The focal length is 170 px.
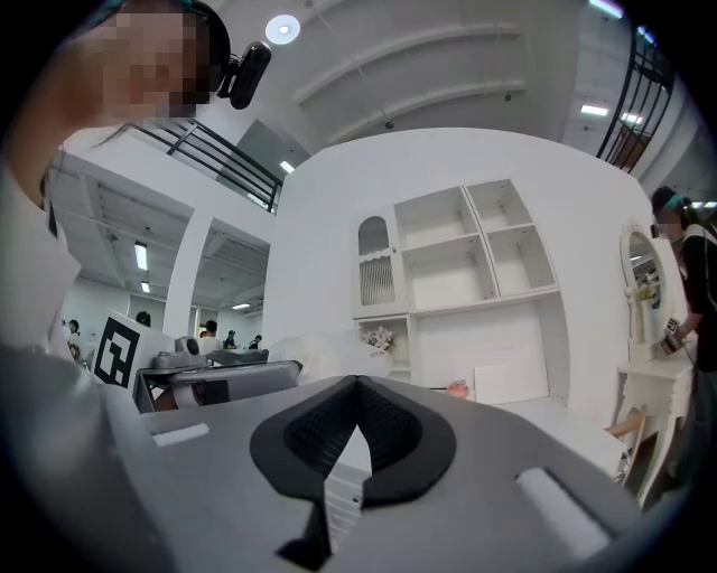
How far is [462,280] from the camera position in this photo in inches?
35.58

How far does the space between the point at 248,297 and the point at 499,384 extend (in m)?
5.557

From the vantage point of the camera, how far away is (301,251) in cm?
165.1

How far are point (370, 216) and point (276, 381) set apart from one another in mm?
1033

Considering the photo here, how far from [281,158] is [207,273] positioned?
292.9 cm

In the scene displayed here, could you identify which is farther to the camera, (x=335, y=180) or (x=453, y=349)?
(x=335, y=180)

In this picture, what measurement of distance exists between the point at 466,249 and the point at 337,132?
396.3cm

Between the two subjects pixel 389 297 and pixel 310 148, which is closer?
pixel 389 297

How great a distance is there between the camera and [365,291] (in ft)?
2.944

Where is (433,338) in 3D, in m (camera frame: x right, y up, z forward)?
(0.421, -0.296, 0.901)

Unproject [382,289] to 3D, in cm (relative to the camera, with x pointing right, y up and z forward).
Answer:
(11.9, -1.3, 85.5)

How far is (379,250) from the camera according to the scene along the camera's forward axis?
3.007 ft

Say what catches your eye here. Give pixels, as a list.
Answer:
- pack (325,354)

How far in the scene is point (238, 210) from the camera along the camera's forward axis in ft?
5.589

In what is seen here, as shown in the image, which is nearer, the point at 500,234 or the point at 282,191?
the point at 500,234

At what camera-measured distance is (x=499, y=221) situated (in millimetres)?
851

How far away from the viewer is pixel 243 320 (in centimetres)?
583.0

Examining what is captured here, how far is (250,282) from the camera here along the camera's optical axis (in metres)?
3.611
